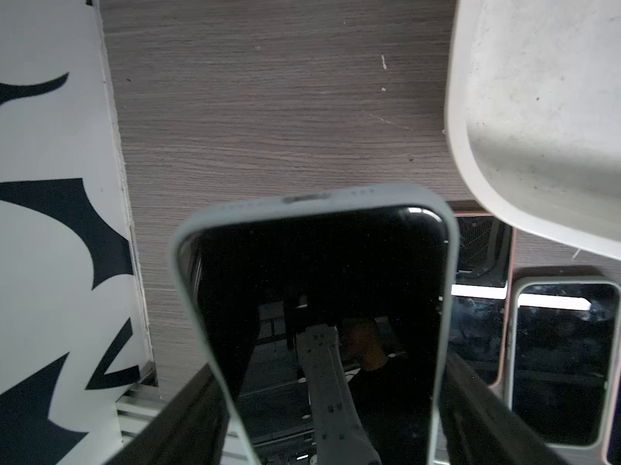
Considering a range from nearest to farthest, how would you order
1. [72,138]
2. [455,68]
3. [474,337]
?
[455,68] → [474,337] → [72,138]

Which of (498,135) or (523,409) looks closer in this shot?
(498,135)

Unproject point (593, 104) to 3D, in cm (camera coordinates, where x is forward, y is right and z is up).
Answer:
(16.0, 19.0, 8.0)

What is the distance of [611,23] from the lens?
0.148 meters

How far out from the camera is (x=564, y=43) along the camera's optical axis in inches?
6.15

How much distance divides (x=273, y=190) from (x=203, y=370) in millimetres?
164

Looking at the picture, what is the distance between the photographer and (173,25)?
22.1 cm

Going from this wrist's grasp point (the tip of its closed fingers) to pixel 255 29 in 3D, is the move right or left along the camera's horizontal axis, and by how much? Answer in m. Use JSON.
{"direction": "left", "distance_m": 0.050}

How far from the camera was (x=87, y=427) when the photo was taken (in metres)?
0.316

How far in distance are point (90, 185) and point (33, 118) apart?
2.58 inches

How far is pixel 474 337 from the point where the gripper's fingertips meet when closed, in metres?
0.185

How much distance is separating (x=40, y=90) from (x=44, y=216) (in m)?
0.107

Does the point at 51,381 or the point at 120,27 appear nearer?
the point at 120,27

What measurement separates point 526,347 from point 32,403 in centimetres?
45.5

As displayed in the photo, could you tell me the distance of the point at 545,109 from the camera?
16.7cm

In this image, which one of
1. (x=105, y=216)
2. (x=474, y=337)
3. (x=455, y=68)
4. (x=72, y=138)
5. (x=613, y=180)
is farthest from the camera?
(x=105, y=216)

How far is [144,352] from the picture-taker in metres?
0.367

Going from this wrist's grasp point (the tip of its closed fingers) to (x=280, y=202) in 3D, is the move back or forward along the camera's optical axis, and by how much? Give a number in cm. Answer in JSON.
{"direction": "back", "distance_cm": 3.5}

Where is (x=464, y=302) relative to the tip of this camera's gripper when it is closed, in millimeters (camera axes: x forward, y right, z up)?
(116, 123, -7)

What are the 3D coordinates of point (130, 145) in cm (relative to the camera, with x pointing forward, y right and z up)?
(25.8, -17.1, 7.9)

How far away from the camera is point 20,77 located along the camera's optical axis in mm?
236

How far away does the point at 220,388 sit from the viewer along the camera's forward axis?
0.269 feet

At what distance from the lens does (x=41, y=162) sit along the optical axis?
254 mm

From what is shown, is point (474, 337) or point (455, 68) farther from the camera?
point (474, 337)

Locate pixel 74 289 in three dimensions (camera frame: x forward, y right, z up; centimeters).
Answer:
(29.2, -24.8, -5.6)

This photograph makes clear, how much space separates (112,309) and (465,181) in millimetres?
386

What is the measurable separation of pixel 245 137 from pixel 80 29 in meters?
0.193
